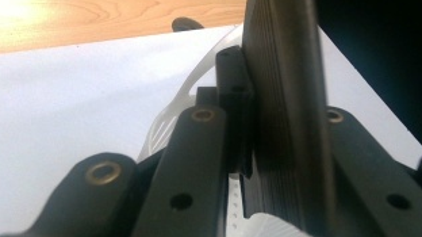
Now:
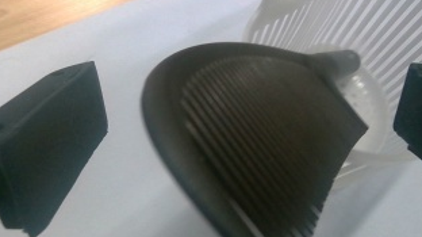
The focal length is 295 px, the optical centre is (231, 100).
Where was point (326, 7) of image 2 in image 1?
hidden
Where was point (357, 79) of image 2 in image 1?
hidden
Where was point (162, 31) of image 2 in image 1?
[74, 87]
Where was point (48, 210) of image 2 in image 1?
on the gripper
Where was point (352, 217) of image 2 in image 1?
out of view
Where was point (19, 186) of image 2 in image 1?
on the gripper
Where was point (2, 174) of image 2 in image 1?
on the gripper
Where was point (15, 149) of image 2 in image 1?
on the gripper
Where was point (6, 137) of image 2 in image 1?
on the gripper
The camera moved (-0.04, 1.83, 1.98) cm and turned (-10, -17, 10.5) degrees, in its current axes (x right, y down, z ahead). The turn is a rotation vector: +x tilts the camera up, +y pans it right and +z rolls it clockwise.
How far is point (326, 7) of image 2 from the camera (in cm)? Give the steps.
In image 1: hidden, so can't triangulate
Estimated depth ≈ 17.8 cm
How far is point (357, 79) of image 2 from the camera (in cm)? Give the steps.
In image 1: hidden, so can't triangulate
Estimated depth ≈ 22.8 cm
